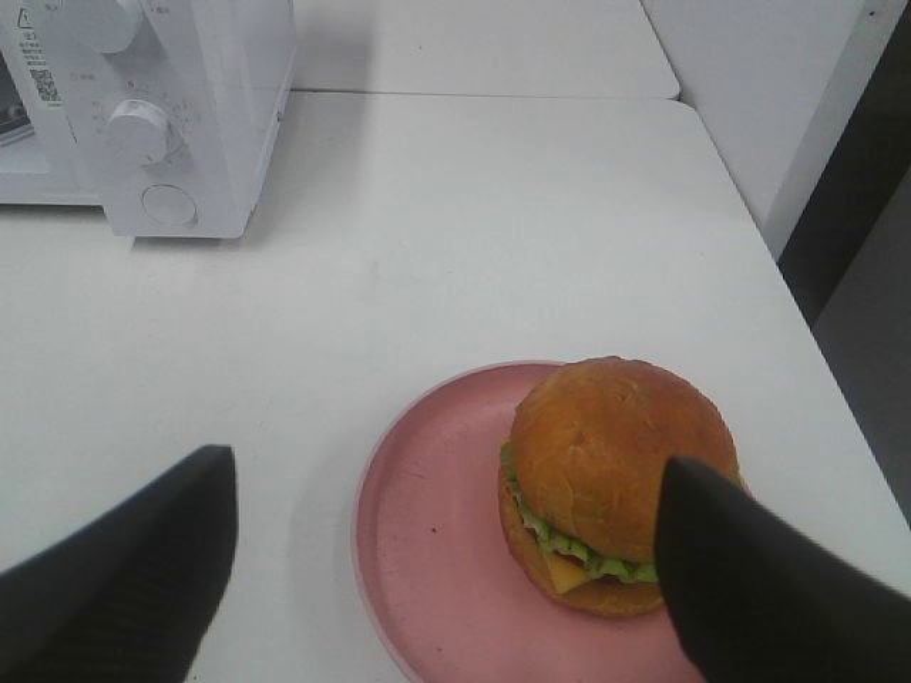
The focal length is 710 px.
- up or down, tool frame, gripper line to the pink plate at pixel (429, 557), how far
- Down: 17.3 centimetres.
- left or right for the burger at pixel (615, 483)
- Right.
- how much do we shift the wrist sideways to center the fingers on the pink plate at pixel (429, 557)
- Left: 1.0 centimetres.
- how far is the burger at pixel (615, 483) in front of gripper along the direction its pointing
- Approx. 15.2 centimetres.
